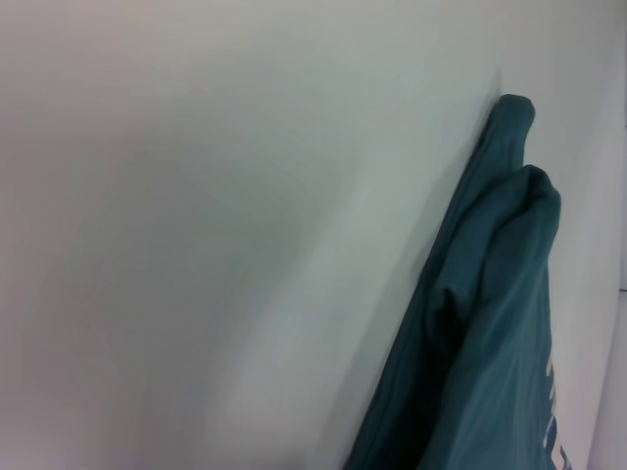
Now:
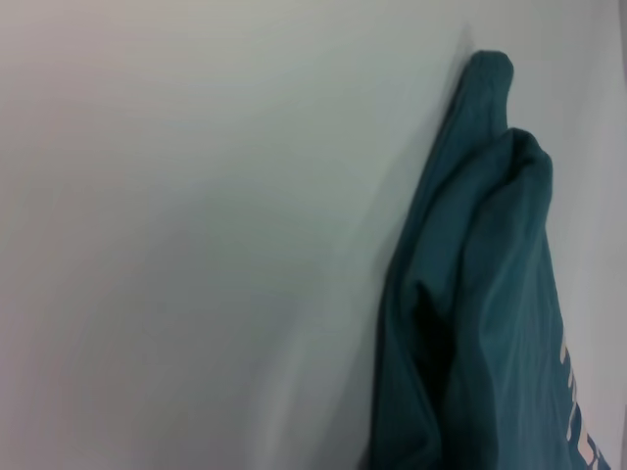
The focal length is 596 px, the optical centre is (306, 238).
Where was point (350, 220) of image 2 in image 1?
[399, 232]
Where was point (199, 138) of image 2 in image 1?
[312, 163]
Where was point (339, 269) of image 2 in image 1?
[388, 270]
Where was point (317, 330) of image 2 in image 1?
[369, 317]
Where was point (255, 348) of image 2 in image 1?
[329, 325]
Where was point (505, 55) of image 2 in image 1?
[529, 100]
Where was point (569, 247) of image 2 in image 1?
[561, 268]
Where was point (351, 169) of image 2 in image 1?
[403, 190]
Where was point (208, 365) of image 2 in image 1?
[301, 333]
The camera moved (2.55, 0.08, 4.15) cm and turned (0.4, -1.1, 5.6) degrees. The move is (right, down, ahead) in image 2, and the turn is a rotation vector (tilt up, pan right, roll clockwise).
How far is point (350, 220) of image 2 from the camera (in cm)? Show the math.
Match in image 1: (399, 232)
Lens distortion: small
Corrected for the turn = (399, 232) rotated by (-0.4, 1.1, -5.6) degrees = (410, 227)
Parallax in x = 410 - 350 = 60 px
Pixels from centre = 410 - 306 = 104 px
Depth = (focal length × move right - pixels from centre × move ahead) / parallax = (596 × 2.55 - 104 × 4.15) / 60 = (1519.8 - 431.6) / 60 = 1088.2 / 60 = 18.1 cm
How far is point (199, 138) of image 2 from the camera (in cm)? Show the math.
Match in image 1: (312, 163)
Lens distortion: small
Corrected for the turn = (312, 163) rotated by (-0.4, 1.1, -5.6) degrees = (316, 166)
Parallax in x = 316 - 199 = 117 px
Pixels from centre = 316 - 306 = 10 px
Depth = (focal length × move right - pixels from centre × move ahead) / parallax = (596 × 2.55 - 10 × 4.15) / 117 = (1519.8 - 41.5) / 117 = 1478.3 / 117 = 12.6 cm
